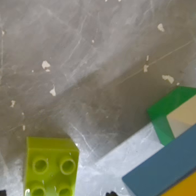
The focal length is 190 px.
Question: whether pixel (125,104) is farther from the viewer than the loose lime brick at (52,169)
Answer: yes

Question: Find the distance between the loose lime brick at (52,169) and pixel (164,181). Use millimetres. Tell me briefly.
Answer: As the crow flies, the loose lime brick at (52,169) to pixel (164,181) is 57 mm.

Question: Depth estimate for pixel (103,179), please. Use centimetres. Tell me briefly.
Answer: The estimated depth of pixel (103,179) from the camera is 14.5 cm.

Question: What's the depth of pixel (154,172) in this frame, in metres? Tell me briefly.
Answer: Seen from the camera, pixel (154,172) lies at a depth of 0.096 m.

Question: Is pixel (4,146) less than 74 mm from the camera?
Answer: no

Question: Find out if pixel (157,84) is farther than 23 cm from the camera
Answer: no

